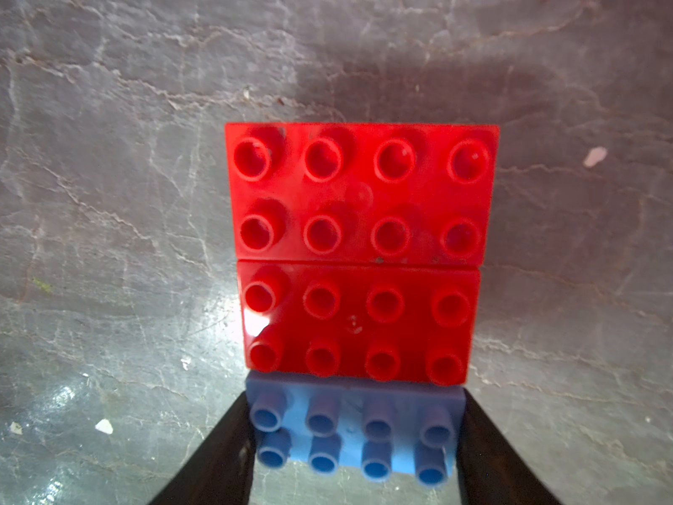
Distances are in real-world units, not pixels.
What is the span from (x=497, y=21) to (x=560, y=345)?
0.379ft

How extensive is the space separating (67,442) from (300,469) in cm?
12.0

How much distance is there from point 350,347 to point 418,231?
3.6 cm

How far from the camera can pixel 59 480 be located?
0.537ft

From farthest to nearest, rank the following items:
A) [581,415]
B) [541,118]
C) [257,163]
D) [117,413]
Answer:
[117,413]
[581,415]
[541,118]
[257,163]

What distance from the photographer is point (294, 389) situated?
8.5 centimetres

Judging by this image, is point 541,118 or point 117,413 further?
point 117,413

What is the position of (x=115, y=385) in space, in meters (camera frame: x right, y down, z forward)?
(-0.104, 0.059, 0.142)

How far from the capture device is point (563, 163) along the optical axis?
0.09 metres

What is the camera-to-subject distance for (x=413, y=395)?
0.263ft

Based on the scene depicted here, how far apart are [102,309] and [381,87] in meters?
0.14

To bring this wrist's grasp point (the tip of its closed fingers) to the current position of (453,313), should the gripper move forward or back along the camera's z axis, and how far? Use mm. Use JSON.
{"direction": "back", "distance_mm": 23}

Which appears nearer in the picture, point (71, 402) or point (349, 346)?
point (349, 346)

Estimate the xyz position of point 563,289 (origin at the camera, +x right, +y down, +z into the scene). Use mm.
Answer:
(90, 14, 106)

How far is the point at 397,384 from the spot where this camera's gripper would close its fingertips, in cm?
2.2

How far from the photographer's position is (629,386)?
11.2 cm

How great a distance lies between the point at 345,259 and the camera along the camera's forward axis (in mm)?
74

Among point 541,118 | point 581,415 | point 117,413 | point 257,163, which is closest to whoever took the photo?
point 257,163

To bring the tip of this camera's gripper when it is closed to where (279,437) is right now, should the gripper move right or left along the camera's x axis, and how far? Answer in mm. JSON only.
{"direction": "left", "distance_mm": 24}

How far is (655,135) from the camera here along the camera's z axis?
0.09m

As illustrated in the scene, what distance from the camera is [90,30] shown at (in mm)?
102

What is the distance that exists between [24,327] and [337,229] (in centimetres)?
16.2

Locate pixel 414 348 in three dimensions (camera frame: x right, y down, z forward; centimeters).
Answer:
(2.2, 2.5, 7.8)

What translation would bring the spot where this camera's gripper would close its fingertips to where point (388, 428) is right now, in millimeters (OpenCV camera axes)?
(8, -1, -13)

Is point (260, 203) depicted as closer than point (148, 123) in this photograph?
Yes

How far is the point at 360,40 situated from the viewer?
0.304 ft

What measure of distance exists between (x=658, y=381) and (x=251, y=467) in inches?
6.40
